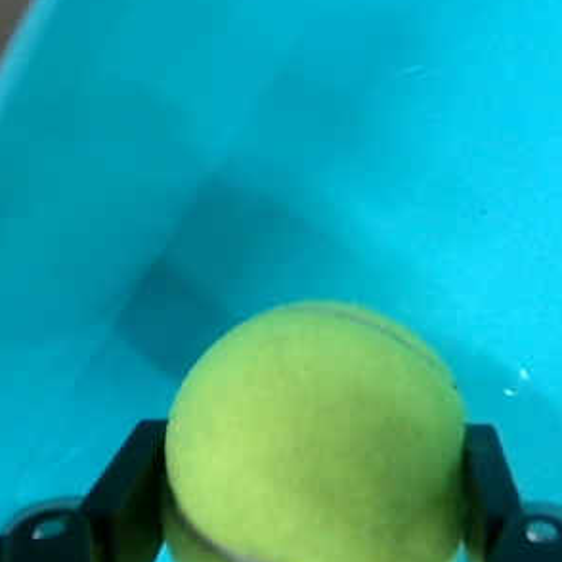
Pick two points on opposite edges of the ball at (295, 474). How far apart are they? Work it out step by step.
True span ≈ 5.5 cm
Endpoints: (165, 474), (461, 474)
Span in pixels = 461 - 165 = 296 px
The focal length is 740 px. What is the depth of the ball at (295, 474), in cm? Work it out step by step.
Distance from the camera = focal length × true span / span in pixels = 740 × 5.5 / 296 = 13.8 cm
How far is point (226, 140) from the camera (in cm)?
23.6
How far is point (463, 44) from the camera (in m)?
0.217
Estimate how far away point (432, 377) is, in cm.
14.6
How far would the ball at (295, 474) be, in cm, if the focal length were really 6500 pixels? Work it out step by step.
Distance from the camera = focal length × true span / span in pixels = 6500 × 5.5 / 296 = 120.8 cm
